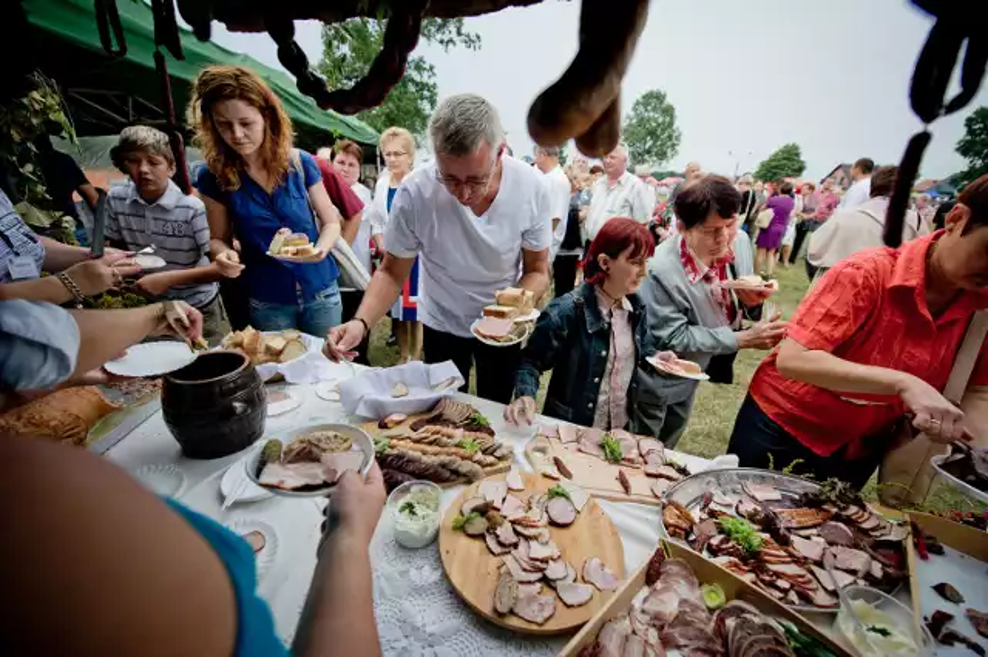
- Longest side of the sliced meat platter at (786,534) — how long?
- 18.5 inches
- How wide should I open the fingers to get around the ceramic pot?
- 8.6 inches
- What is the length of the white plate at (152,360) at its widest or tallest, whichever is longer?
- 7.3 inches
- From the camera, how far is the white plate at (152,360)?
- 42.3 inches
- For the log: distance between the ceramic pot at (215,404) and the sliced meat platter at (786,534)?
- 43.7 inches
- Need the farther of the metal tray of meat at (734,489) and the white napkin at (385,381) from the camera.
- the white napkin
